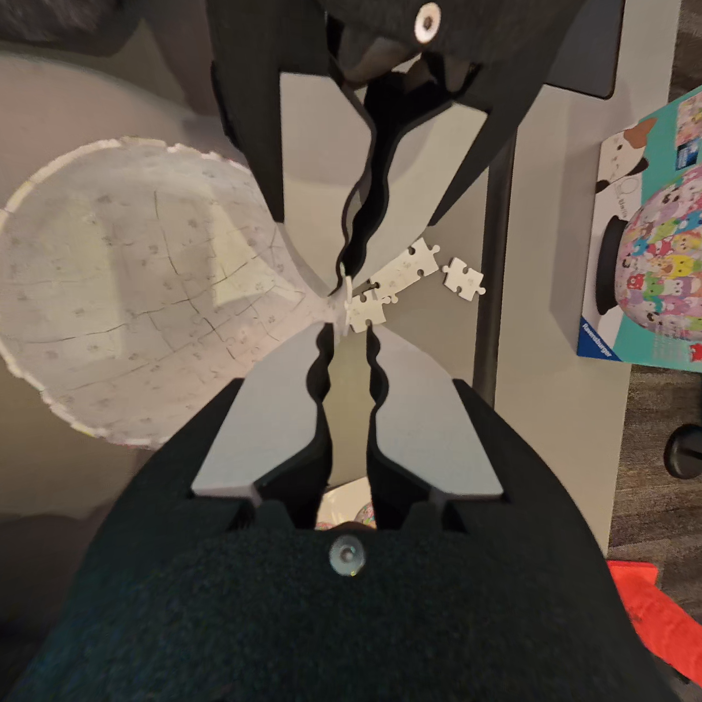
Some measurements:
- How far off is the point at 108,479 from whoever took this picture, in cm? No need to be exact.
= 20
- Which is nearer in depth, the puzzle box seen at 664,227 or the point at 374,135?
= point at 374,135
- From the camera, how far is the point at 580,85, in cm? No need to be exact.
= 25
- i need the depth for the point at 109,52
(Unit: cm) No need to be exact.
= 18
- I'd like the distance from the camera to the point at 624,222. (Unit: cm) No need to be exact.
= 24
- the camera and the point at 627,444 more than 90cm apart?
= yes
